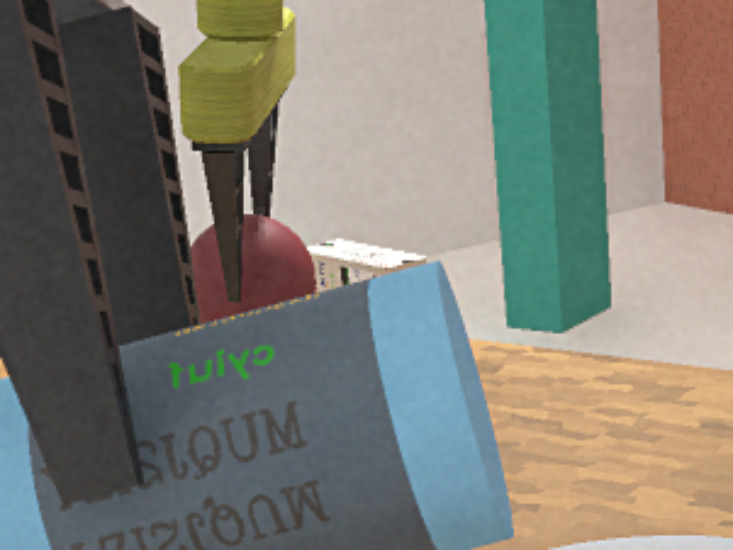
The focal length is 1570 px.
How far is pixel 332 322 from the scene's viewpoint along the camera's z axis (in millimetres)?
324

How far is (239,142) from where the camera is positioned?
70.5 centimetres

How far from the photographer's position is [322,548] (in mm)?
320

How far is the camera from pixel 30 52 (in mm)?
303
